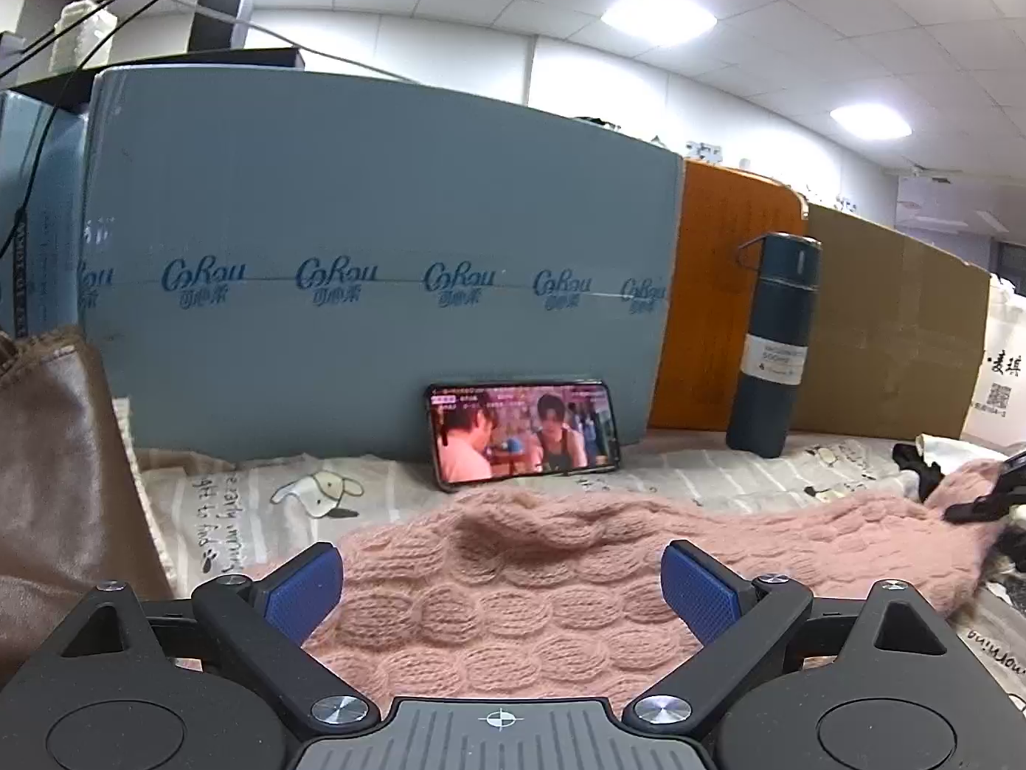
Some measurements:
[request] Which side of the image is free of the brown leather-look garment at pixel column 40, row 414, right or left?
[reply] Right
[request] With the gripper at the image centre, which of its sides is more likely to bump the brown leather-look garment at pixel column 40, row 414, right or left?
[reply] Left
